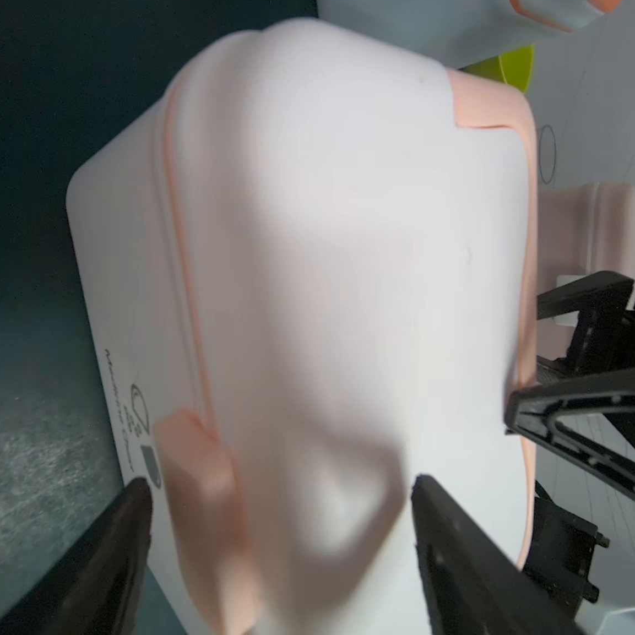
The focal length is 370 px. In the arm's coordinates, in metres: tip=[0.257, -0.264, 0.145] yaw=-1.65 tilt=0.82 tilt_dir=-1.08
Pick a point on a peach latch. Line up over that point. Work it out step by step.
Peach latch: at (197, 472)
Going straight down, the gripper lands at: (282, 504)
Error right in the picture ≈ -0.020 m
Error up in the picture ≈ 0.011 m
Picture right, in the arm's axes = (cos(yaw), sin(yaw)) = (cos(-1.65), sin(-1.65)) = (-0.079, -0.997)
Picture up, in the arm's axes = (-sin(yaw), cos(yaw)) = (0.997, -0.079)
Move = error right * picture right + error up * picture up = -0.020 * (-0.079, -0.997) + 0.011 * (0.997, -0.079) = (0.013, 0.019) m
Target = tip + move = (0.257, -0.264) + (0.013, 0.019) = (0.270, -0.245) m
Distance to move = sqrt(0.013^2 + 0.019^2) = 0.023 m
Lined up already (within 0.02 m)? 0.023 >= 0.02, so no
